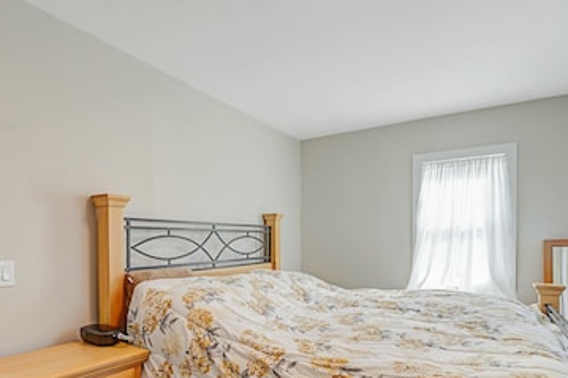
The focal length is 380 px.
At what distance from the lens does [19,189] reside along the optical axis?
1.74 m

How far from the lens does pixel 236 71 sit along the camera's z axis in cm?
282

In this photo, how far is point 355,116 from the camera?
12.8 ft

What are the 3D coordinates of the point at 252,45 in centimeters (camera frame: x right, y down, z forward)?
(-22, -87, 247)

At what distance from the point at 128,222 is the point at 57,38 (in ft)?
3.58

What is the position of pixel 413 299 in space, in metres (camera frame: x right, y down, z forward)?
(0.89, 0.80, 2.73)

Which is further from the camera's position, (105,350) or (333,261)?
(333,261)

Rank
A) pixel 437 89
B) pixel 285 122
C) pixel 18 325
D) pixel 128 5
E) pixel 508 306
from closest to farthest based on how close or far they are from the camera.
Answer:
pixel 18 325
pixel 128 5
pixel 508 306
pixel 437 89
pixel 285 122

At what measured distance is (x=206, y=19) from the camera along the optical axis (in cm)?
217

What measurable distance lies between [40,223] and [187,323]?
93cm

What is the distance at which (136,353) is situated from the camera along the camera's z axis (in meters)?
1.72

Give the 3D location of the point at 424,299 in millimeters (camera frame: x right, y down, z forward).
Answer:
(948, 785, 2699)

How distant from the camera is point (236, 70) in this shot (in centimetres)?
280

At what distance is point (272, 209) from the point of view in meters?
4.02

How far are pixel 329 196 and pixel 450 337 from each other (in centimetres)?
265

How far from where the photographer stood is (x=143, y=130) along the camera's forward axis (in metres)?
2.50

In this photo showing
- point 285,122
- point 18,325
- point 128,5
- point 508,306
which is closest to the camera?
point 18,325

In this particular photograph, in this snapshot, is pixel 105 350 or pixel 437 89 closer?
pixel 105 350

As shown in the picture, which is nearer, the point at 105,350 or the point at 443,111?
the point at 105,350

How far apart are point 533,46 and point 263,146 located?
7.19ft

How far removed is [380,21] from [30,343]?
99.0 inches

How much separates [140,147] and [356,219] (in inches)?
101

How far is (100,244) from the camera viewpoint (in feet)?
6.69
